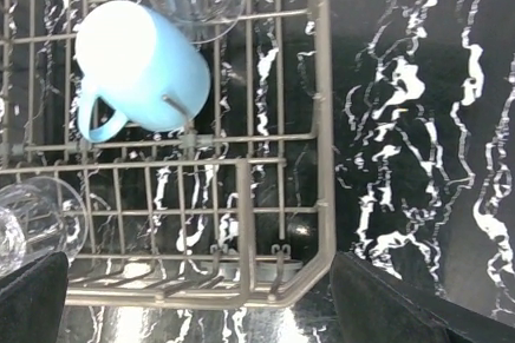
Input: Straight-line distance from the fingertips of the gripper to the handle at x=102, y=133: at most 40 centimetres? Yes or no?
Output: yes
Input: Is the blue cup within a 9.4 centimetres straight-line reach from the fingertips of the gripper? Yes or no?
Output: no
